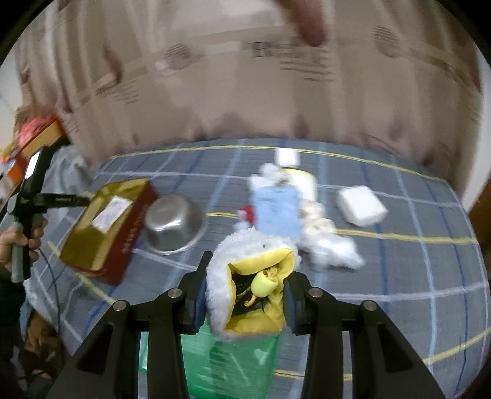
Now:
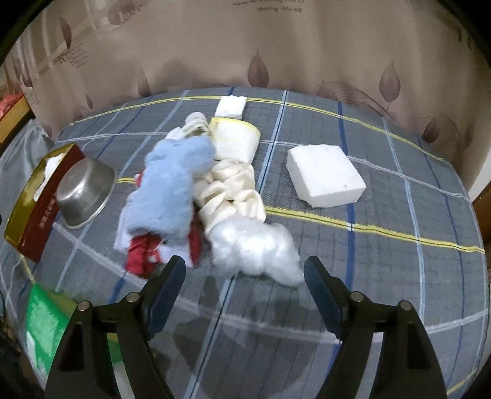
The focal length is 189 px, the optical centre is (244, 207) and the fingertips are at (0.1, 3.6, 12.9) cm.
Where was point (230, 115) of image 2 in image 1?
[291, 165]
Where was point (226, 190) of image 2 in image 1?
[311, 220]
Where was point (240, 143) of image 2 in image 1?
[307, 188]
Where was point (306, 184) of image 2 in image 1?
[353, 213]
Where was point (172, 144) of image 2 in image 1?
[272, 190]
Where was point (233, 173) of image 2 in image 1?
[311, 209]
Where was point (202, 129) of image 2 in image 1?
[288, 179]
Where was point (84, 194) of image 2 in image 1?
[183, 225]
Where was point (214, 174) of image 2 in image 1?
[300, 210]
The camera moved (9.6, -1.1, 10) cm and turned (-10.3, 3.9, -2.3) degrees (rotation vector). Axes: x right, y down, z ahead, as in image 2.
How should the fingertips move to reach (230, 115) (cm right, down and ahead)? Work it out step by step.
Same point in image 1: (291, 165)
Lens distortion: small
With the camera's turn undone = (291, 165) rotated by (10.3, -3.9, 2.3) degrees = (282, 130)
Disparity in x = 282 - 230 = 52 px
Pixels from centre = 282 - 244 = 38 px
Depth = (focal length * move right - pixels from centre * move ahead) / disparity = (189 * 9.6 - 38 * 10) / 52 = (1814.4 - 380) / 52 = 1434.4 / 52 = 27.6 cm
Right of the camera ≈ -2.2 cm
Down from the camera ≈ -14.8 cm
From the fingertips = (right, down, depth) - fingertips = (-2.2, -14.8, 27.6) - (0.1, 3.6, 12.9) = (-2.3, -18.4, 14.7) cm
Is that point where the fingertips would close? no
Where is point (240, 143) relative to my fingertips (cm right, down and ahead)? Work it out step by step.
Same point in image 1: (307, 188)
Lens distortion: too large to triangulate
Depth by eye ≈ 21.8 cm
Right of the camera ≈ -0.4 cm
Down from the camera ≈ -7.7 cm
From the fingertips = (right, down, depth) - fingertips = (-0.4, -7.7, 21.8) - (0.1, 3.6, 12.9) = (-0.5, -11.3, 8.9) cm
Is that point where the fingertips would close? no
